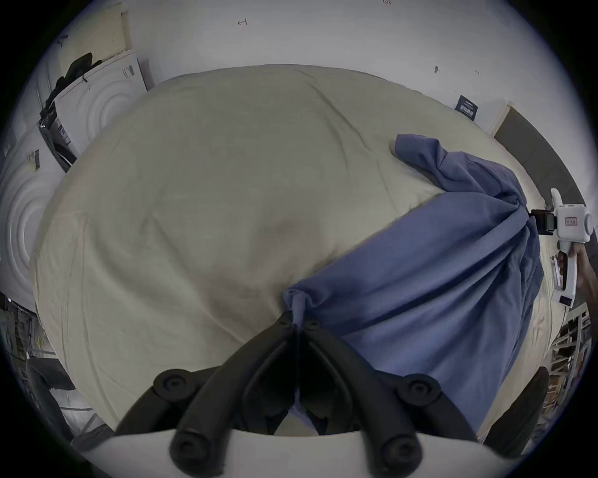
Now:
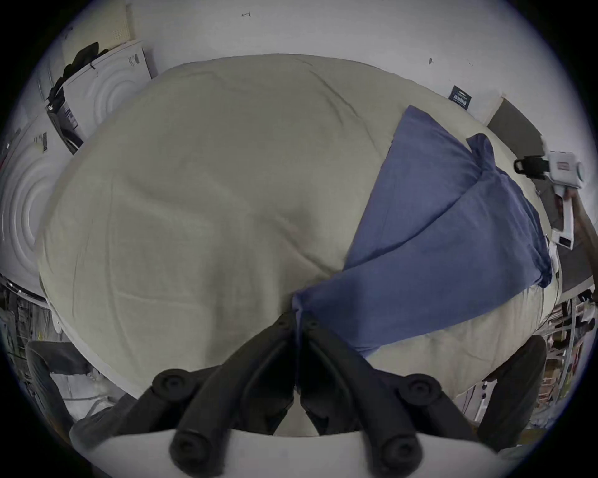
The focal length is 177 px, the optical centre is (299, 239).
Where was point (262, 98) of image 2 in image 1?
[249, 122]
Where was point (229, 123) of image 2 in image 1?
[203, 162]
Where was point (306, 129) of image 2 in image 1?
[304, 173]
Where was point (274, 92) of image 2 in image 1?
[265, 113]
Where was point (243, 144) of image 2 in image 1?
[216, 201]
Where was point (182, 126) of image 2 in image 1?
[154, 163]
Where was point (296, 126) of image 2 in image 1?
[290, 168]
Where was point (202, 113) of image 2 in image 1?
[176, 145]
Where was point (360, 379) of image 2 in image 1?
on the gripper
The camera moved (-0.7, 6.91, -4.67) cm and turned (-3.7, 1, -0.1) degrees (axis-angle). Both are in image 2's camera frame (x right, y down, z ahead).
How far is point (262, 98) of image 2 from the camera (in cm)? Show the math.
In image 1: (249, 122)
Lens distortion: too large to triangulate
Depth ≈ 22.9 cm
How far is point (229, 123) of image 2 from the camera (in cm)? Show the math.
In image 1: (203, 162)
Lens distortion: too large to triangulate
Depth ≈ 19.7 cm
